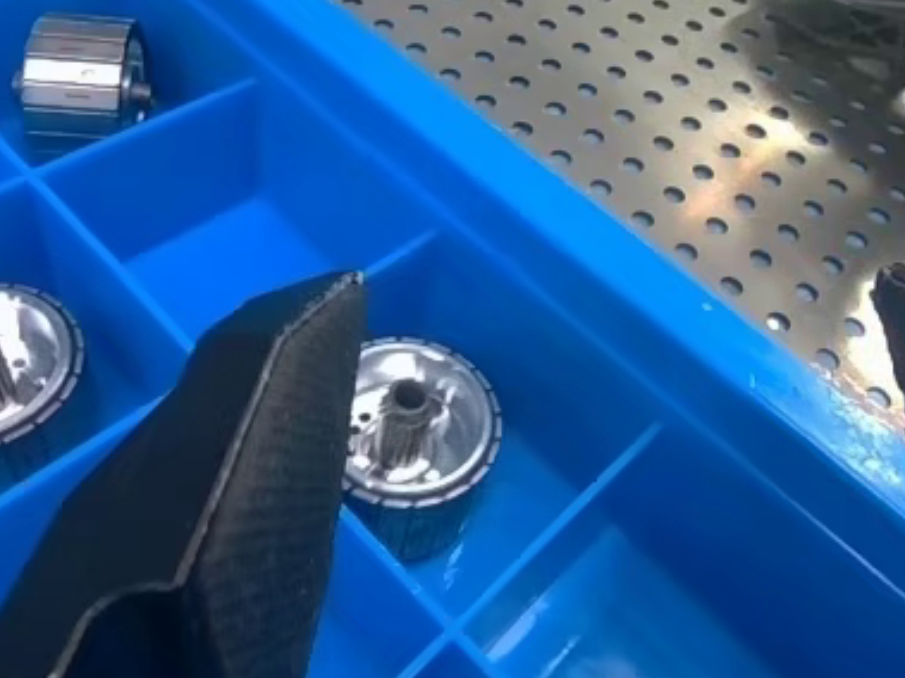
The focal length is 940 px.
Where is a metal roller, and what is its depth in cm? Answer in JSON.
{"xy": [428, 411], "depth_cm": 16.1}
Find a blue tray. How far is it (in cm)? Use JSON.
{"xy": [693, 590], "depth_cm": 17.1}
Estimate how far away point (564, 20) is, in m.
0.326
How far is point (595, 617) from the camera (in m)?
0.168
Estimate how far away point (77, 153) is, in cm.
17.9
